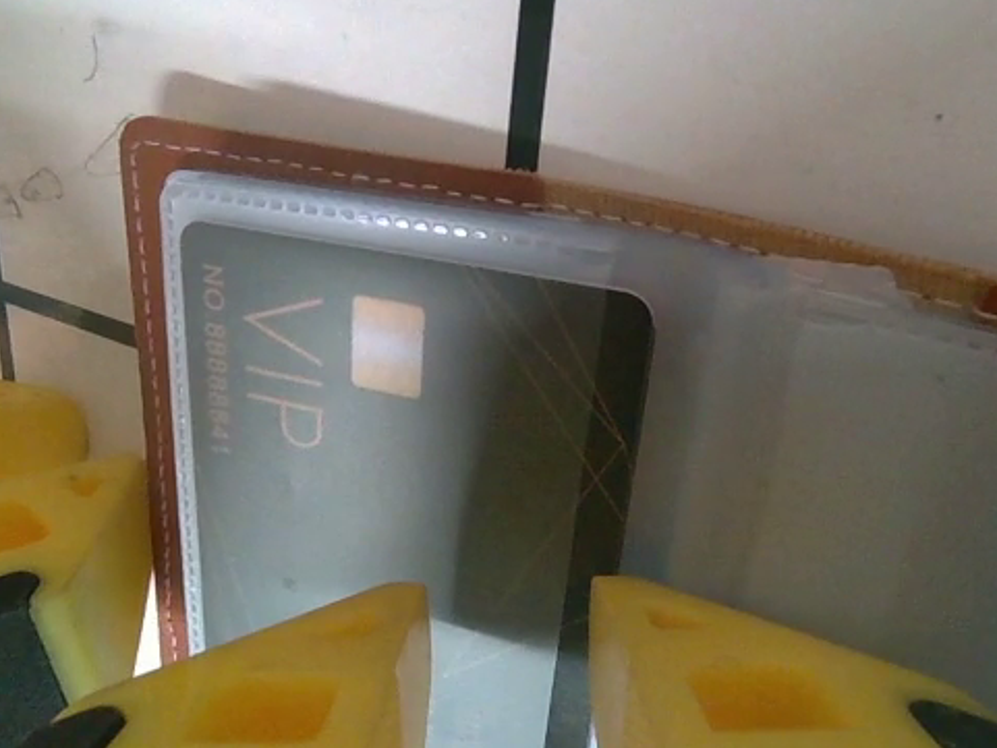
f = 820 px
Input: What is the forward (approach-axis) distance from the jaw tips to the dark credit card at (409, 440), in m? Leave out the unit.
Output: 0.011
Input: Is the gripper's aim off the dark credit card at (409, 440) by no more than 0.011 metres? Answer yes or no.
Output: No
